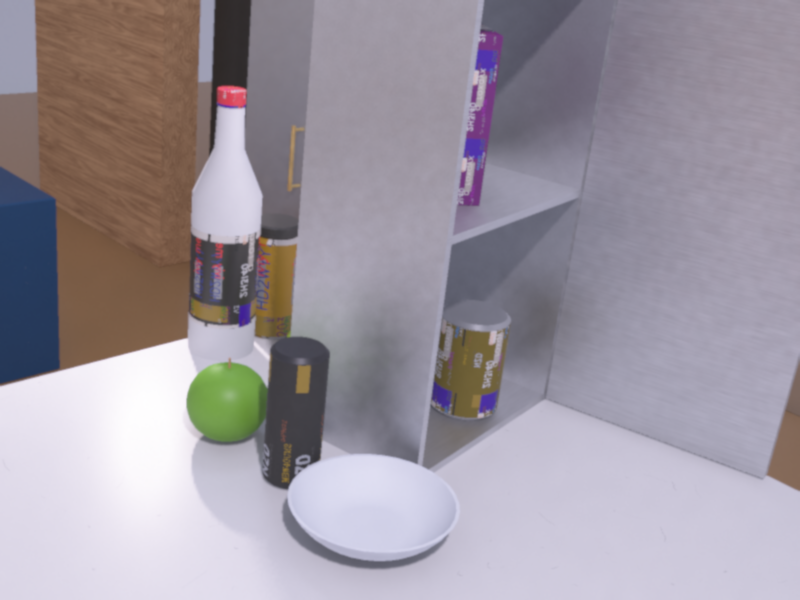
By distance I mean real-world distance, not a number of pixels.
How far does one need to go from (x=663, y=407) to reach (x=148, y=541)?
0.546 metres

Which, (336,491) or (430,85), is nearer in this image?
(430,85)

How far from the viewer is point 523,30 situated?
1052mm

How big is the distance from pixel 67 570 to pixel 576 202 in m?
0.605

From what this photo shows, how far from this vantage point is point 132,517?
87.1cm

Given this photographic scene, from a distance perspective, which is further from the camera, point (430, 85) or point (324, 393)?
point (324, 393)

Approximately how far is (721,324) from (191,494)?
1.769 ft

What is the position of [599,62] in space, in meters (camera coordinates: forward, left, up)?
(1.011, -0.197, 0.235)

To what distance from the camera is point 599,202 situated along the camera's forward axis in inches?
41.53

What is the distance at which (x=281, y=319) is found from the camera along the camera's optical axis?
1213 millimetres

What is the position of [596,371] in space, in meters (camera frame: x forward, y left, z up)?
(1.110, -0.213, -0.078)

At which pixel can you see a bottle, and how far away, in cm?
(225, 241), 110.5 cm

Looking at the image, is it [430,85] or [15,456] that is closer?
[430,85]

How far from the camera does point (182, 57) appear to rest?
10.349 feet

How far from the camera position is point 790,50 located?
91.6cm

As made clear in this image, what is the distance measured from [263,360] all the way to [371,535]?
35.0cm

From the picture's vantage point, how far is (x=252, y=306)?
1160 mm

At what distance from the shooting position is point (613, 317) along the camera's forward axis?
1081mm

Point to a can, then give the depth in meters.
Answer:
(294, 408), 0.898 meters
